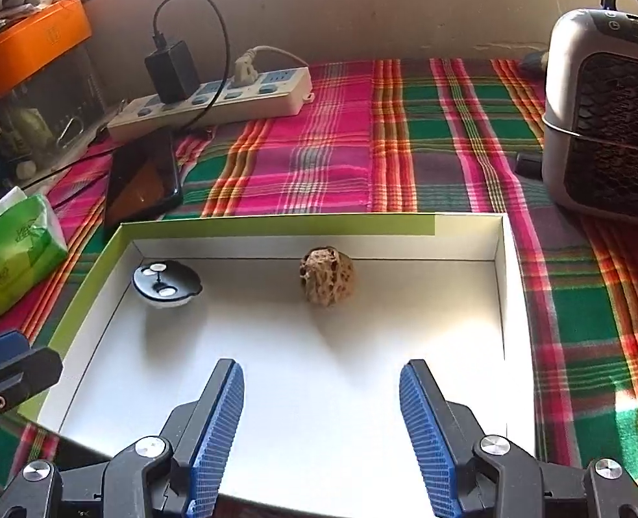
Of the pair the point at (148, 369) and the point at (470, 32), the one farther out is the point at (470, 32).
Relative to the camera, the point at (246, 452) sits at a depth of 167 mm.
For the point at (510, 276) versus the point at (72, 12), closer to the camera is the point at (510, 276).
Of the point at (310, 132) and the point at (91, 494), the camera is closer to the point at (91, 494).
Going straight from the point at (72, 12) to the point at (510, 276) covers 615 mm.
